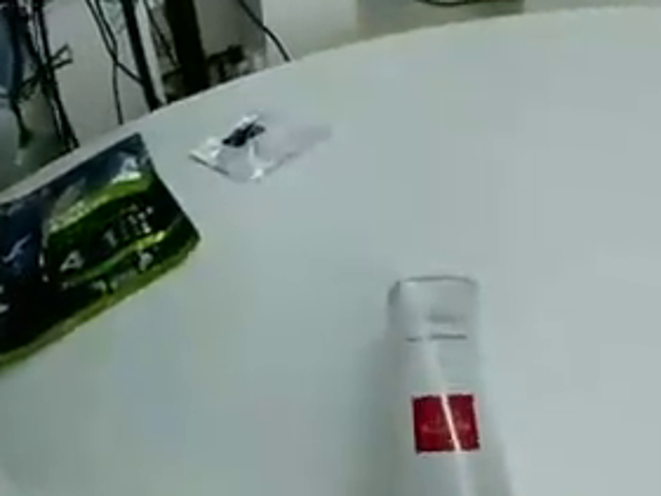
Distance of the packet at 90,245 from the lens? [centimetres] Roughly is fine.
24

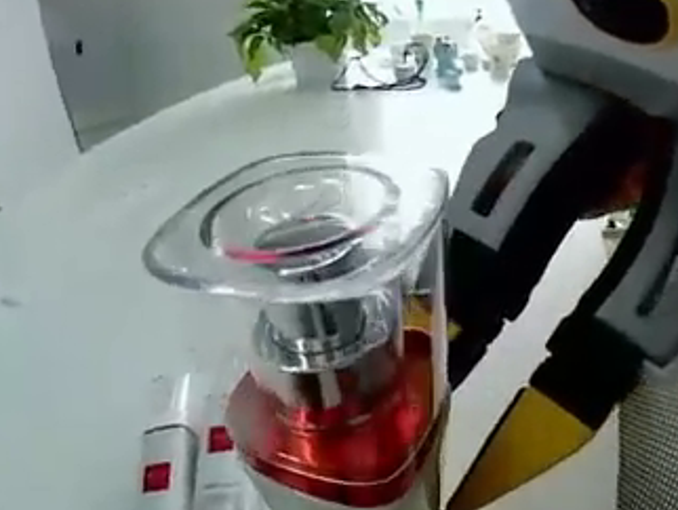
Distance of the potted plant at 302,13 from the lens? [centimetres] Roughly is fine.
96

